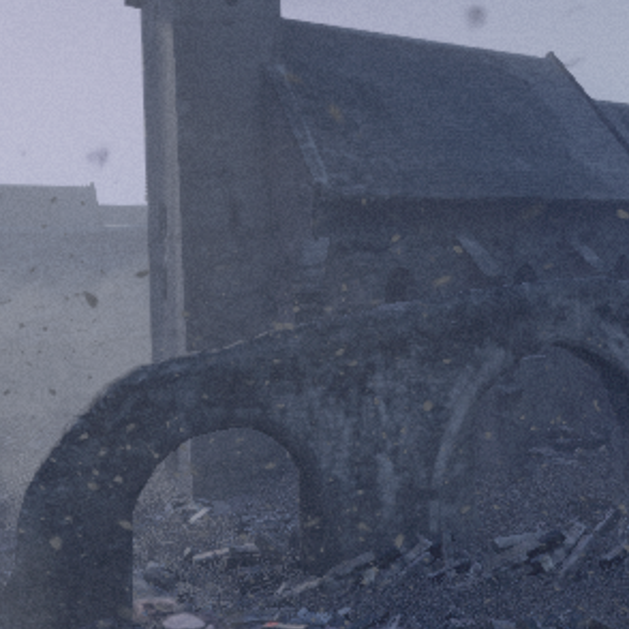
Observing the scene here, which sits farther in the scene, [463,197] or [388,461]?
[463,197]

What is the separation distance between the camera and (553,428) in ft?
64.7

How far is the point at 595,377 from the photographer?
19.6 m

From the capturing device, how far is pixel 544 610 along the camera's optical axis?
34.0ft

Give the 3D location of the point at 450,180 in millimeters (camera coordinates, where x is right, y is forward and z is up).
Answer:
(3763, 18128, 3735)

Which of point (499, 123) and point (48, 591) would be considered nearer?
point (48, 591)

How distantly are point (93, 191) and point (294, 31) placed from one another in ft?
122

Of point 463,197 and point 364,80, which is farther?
point 364,80

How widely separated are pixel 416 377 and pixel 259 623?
181 inches

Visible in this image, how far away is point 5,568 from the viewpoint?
45.7 feet

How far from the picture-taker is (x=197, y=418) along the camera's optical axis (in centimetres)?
1121

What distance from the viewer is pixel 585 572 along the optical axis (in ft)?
38.2

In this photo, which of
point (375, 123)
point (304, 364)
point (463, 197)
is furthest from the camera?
point (375, 123)

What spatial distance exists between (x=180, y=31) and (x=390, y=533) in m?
12.9

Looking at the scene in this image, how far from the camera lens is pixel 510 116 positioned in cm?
2153

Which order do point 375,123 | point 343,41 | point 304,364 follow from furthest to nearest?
1. point 343,41
2. point 375,123
3. point 304,364

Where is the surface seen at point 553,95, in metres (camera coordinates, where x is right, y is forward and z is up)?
(8.81, 23.55, 8.12)

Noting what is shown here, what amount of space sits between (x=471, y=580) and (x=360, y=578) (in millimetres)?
1762

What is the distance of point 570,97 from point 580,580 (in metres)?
18.6

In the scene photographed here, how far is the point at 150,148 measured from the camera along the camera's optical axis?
19.5 m

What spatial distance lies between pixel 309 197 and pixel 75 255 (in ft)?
88.9

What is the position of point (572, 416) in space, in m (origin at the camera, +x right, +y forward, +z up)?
(7.62, 20.07, -2.84)

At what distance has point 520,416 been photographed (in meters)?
17.2
